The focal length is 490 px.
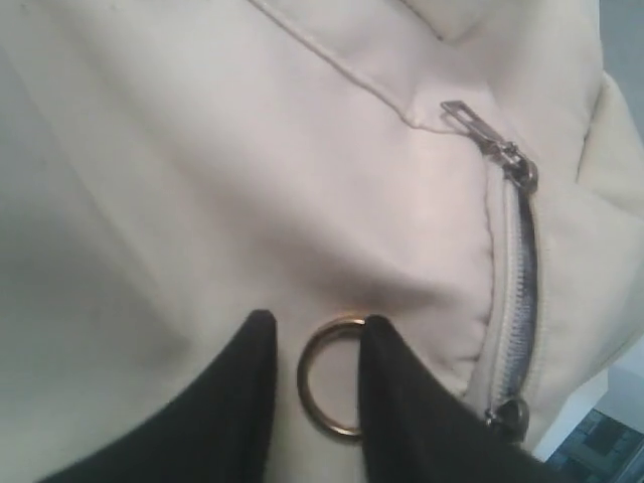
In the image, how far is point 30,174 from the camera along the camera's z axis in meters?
0.104

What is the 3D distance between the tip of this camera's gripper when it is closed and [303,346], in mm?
4

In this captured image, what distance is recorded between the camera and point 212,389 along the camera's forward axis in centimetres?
8.2

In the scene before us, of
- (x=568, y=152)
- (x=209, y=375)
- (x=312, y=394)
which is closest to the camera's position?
(x=209, y=375)

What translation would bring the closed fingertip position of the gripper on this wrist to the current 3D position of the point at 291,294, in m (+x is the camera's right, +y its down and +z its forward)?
(-0.007, -0.014, 0.003)

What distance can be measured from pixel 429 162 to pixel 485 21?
0.063 metres

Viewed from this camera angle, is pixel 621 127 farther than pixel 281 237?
Yes

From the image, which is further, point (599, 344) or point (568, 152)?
point (568, 152)

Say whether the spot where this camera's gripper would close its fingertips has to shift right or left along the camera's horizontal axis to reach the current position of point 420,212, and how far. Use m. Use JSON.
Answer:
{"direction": "right", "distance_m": 0.029}

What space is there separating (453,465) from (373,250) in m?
0.068

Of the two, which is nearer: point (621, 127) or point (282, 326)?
point (282, 326)

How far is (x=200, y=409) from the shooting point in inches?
2.97

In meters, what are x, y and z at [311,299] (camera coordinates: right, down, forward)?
(-0.002, 0.019, 0.124)

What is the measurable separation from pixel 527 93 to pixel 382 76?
6.2 cm

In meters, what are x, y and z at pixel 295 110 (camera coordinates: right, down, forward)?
(-0.007, -0.030, 0.136)

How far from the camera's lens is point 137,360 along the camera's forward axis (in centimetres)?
11.1

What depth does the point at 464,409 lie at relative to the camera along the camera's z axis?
0.080m

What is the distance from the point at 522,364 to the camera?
0.123 meters

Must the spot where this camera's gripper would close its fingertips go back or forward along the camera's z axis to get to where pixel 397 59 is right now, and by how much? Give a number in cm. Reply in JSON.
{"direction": "forward", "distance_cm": 4.0}

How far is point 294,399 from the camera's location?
0.388ft

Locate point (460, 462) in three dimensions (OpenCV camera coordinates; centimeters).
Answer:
(1.8, 3.1, 6.4)

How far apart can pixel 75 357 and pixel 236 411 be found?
50 mm

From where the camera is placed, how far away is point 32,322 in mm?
104

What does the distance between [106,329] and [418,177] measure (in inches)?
3.67

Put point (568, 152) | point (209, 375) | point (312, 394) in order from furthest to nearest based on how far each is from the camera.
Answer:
1. point (568, 152)
2. point (312, 394)
3. point (209, 375)

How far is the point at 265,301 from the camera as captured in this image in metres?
0.123

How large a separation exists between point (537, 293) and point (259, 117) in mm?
85
